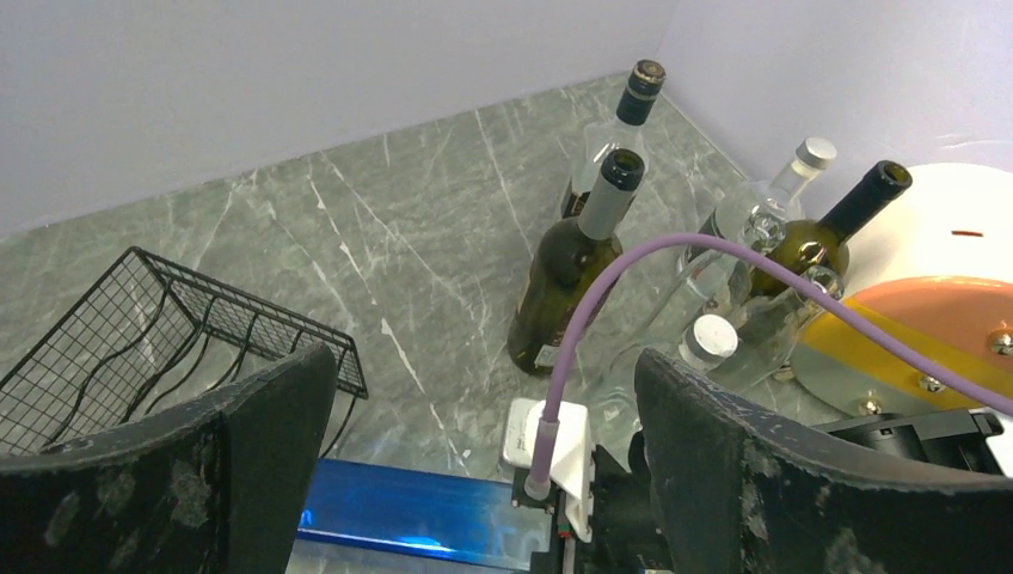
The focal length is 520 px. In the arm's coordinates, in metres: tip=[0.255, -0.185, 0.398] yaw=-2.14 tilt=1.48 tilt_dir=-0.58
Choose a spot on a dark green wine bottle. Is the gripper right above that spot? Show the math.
Dark green wine bottle: pixel (578, 245)
Going straight down, the gripper lands at: (428, 524)
Gap right in the picture: about 0.093 m
Gap up in the picture: about 0.189 m
Picture right, in the arm's axes = (cos(yaw), sin(yaw)) = (cos(-2.14), sin(-2.14)) = (-0.539, -0.842)
Picture up, in the arm's axes = (-sin(yaw), cos(yaw)) = (0.842, -0.539)
Move = gap right * picture right + gap up * picture up = 0.093 * (-0.539, -0.842) + 0.189 * (0.842, -0.539) = (0.109, -0.180) m
New position = tip + move = (0.255, -0.185) + (0.109, -0.180) = (0.364, -0.365) m
Length of the move = sqrt(0.109^2 + (-0.180)^2) = 0.210 m
Lined up (within 0.02 m)? 0.210 >= 0.02, so no
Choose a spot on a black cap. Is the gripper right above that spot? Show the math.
Black cap: pixel (624, 164)
Going straight down, the gripper lands at: (428, 524)
Gap right in the picture: about 0.101 m
Gap up in the picture: about 0.196 m
Picture right, in the arm's axes = (cos(yaw), sin(yaw)) = (cos(-2.14), sin(-2.14)) = (-0.539, -0.842)
Picture up, in the arm's axes = (-sin(yaw), cos(yaw)) = (0.842, -0.539)
Move = gap right * picture right + gap up * picture up = 0.101 * (-0.539, -0.842) + 0.196 * (0.842, -0.539) = (0.111, -0.191) m
New position = tip + move = (0.255, -0.185) + (0.111, -0.191) = (0.366, -0.376) m
Length of the move = sqrt(0.111^2 + (-0.191)^2) = 0.221 m
Lined up (within 0.02 m)? 0.221 >= 0.02, so no
